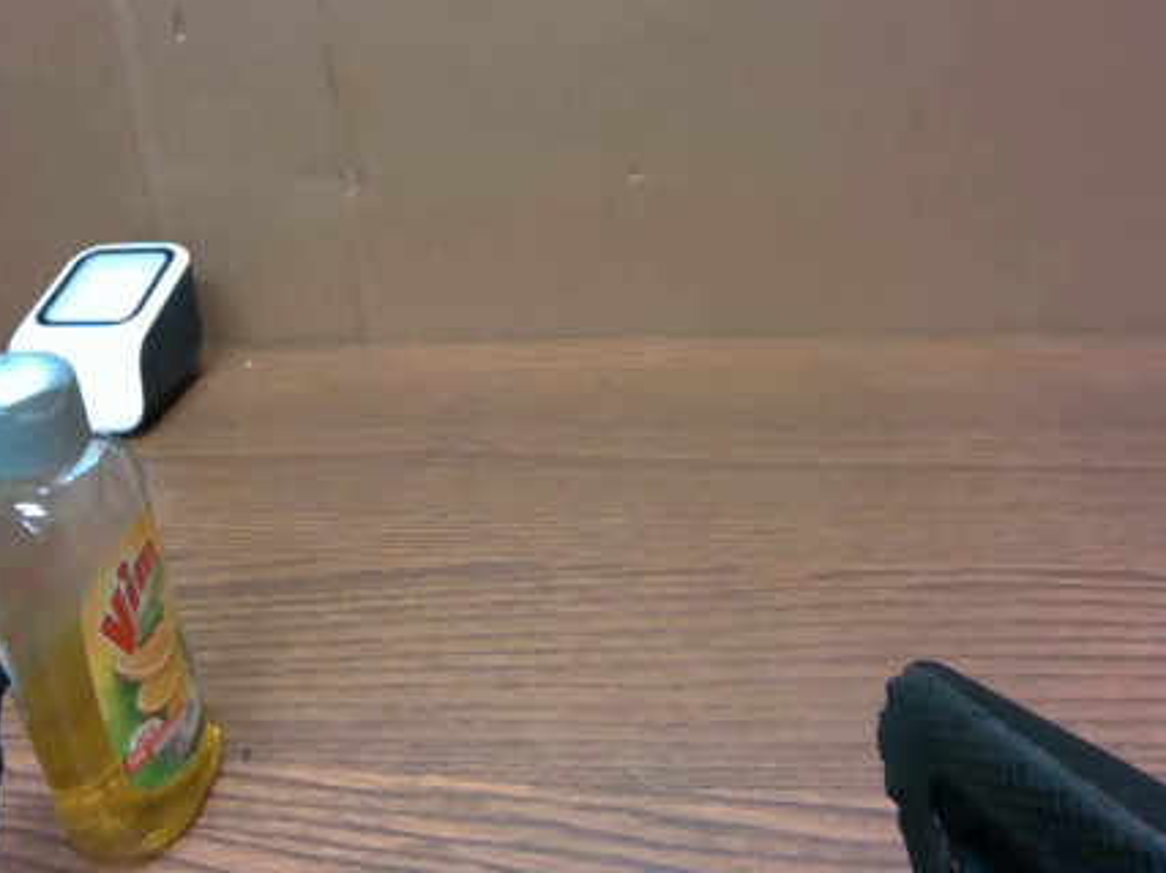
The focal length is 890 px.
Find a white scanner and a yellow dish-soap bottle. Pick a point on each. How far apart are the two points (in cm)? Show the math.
White scanner: at (107, 328), depth ≈ 53.6 cm
Yellow dish-soap bottle: at (91, 628), depth ≈ 25.3 cm
Difference across the image ≈ 14.9 cm
Depth difference = 53.6 - 25.3 = 28.3 cm
Straight-line distance = sqrt(difference across the image^2 + depth difference^2) = sqrt(14.9^2 + 28.3^2) = 32.0 cm
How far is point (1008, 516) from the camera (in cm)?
40.8
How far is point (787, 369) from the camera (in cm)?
56.3
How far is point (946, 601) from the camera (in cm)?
36.0
